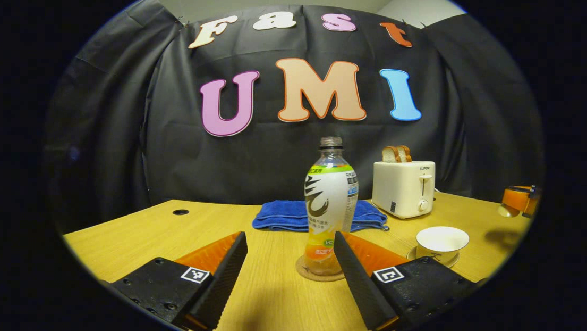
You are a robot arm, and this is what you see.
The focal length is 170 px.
camera to the blue towel near column 291, row 215 longer than camera to the spot at column 302, row 189?
a) Yes
b) No
Answer: b)
Estimate the distance between the camera and the spot at column 155, row 92.
a) 0.279 meters
b) 0.575 meters
c) 1.184 meters
Answer: b)
Is the spot at column 287, row 75 less than 1.1 meters out from the lens?
a) No
b) Yes
Answer: b)
What is the depth value of the spot at column 355, row 203?
a) 0.186 meters
b) 0.395 meters
c) 0.840 meters
Answer: a)
What is the depth value of the spot at column 215, row 231?
a) 0.168 meters
b) 0.357 meters
Answer: b)
In this picture, how far from the camera is the spot at column 325, row 225?
a) 0.039 meters
b) 0.401 meters
c) 0.084 meters
d) 0.184 meters
Answer: d)
Need depth of the spot at column 221, row 126 from the camera.
a) 2.298 meters
b) 0.680 meters
c) 1.250 meters
Answer: b)
